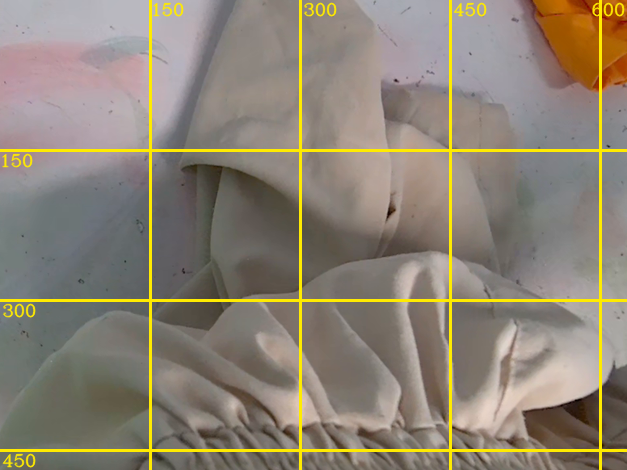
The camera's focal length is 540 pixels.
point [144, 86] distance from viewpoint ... 0.337 m
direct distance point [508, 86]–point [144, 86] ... 0.259 m
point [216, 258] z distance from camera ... 0.308 m
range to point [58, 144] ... 0.307 m
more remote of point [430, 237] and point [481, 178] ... point [481, 178]
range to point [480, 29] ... 0.448 m
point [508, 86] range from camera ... 0.445 m
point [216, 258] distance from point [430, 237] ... 0.128 m
